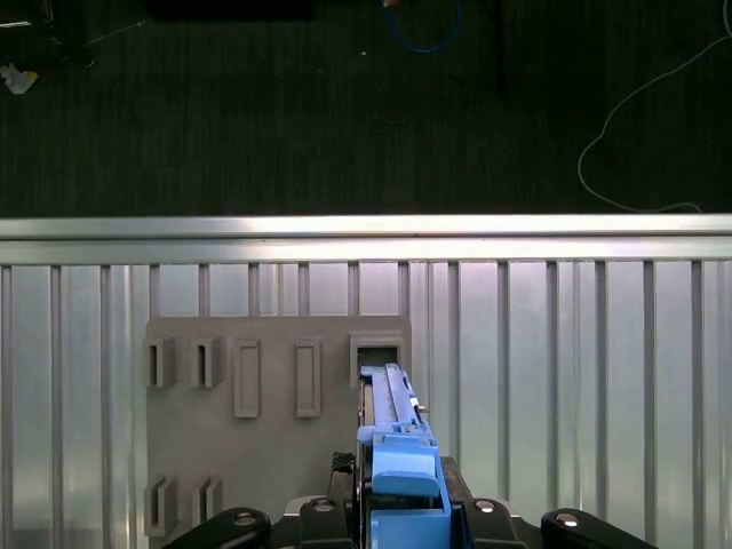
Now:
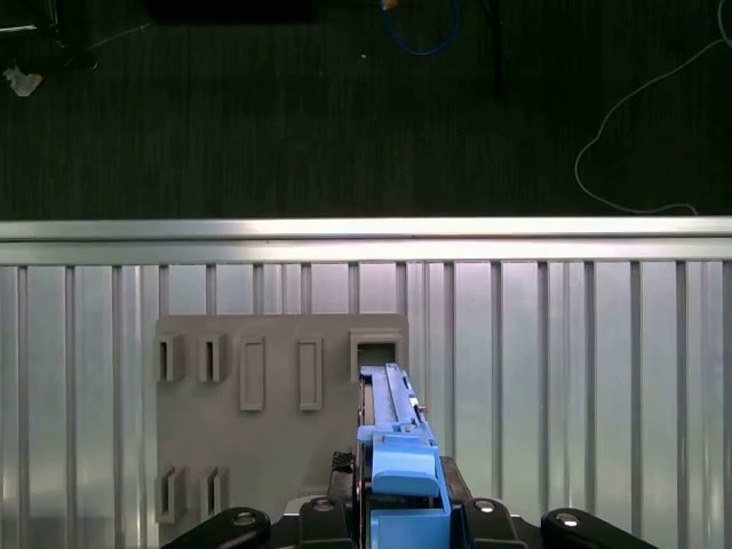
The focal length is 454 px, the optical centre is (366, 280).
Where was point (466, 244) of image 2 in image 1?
[471, 243]
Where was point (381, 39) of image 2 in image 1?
[381, 36]
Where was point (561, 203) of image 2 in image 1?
[563, 202]
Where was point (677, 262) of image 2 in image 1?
[693, 261]
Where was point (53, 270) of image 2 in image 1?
[38, 270]
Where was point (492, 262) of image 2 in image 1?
[498, 262]
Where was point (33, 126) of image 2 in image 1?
[29, 124]
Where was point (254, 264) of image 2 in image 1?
[249, 264]
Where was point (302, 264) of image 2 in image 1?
[299, 264]
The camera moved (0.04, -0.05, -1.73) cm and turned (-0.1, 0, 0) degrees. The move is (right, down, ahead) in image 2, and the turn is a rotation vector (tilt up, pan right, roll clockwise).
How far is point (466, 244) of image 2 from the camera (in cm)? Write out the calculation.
Match in image 1: (471, 243)
Lens distortion: small
Without the rotation = (471, 243) rotated by (0.1, 0, 0) degrees = (471, 242)
Shift in x = 471 - 466 = 5 px, too small to triangulate
Depth ~ 37.9 cm
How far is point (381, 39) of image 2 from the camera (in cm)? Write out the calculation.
Match in image 1: (381, 36)
Lens distortion: small
Without the rotation = (381, 36) rotated by (0.1, 0, 0) degrees = (381, 35)
Shift in y = 35 - 39 = -4 px, too small to triangulate
Depth ~ 117.9 cm
